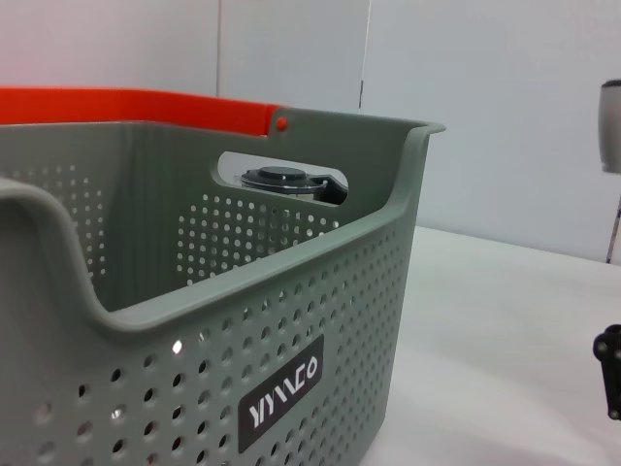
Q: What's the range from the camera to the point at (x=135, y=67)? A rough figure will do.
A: around 50 cm
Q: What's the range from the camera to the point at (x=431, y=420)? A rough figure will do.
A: around 40 cm
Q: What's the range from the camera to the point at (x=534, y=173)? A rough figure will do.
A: around 83 cm
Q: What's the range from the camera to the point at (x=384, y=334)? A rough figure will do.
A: around 32 cm
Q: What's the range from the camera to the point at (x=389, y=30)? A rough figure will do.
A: around 89 cm
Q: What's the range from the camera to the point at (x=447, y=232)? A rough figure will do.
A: around 90 cm
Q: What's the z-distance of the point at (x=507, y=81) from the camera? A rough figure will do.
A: around 82 cm
